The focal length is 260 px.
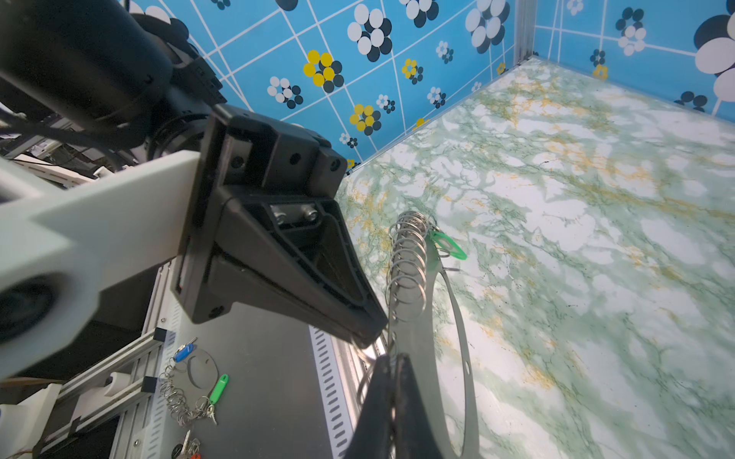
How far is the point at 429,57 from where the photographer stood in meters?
0.721

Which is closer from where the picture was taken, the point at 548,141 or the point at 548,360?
the point at 548,360

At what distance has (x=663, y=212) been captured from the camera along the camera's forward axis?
1.354 ft

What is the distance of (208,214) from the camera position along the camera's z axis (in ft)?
0.375

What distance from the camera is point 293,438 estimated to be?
417mm

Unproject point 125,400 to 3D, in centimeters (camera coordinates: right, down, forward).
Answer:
(-55.6, 35.2, 54.5)

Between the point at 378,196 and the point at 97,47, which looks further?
the point at 378,196

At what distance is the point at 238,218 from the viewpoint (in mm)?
108

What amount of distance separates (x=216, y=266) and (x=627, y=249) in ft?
1.749

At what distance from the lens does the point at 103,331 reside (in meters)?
1.115

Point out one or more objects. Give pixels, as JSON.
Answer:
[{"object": "grey crescent plate", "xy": [422, 333]}, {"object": "green-tagged key", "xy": [446, 243]}]

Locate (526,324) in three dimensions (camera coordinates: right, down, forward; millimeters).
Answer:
(210, 147, 394)

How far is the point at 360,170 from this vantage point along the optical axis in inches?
29.25

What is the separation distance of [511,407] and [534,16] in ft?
2.965

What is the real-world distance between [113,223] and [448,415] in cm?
41.7

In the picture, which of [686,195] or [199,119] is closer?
[199,119]

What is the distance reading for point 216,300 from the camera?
134mm

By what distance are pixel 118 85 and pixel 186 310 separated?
0.106 meters
